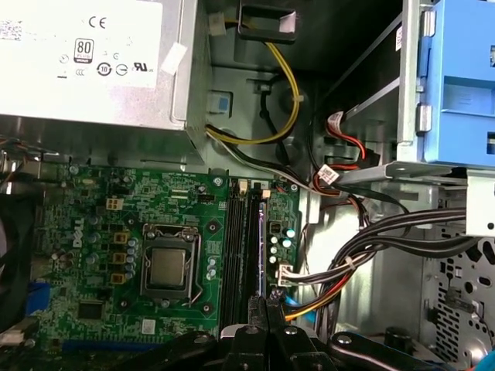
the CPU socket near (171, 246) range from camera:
28.0 centimeters
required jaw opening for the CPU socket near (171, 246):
4.8 centimeters
